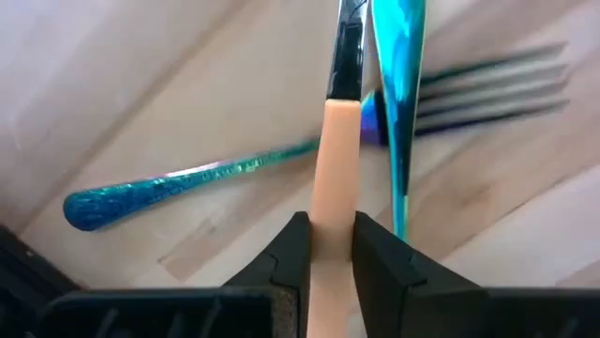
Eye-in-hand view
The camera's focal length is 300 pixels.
Estimate the distance between the camera and the orange-handled fork located at 335,196.

It's about 9 cm away.

Estimate the distance between the camera and the wooden bench located at 141,84.

It's about 12 cm away.

Estimate the distance between the camera and the point at 551,284.

It's about 14 cm away.

Estimate the distance between the camera and the point at 485,174.

It's about 13 cm away.

Estimate the distance between the camera and the point at 365,88.

It's about 12 cm away.

Estimate the distance between the camera and the point at 399,131.

It's about 12 cm away.

I'd like the distance from the camera to the point at 7,174.

14 cm.

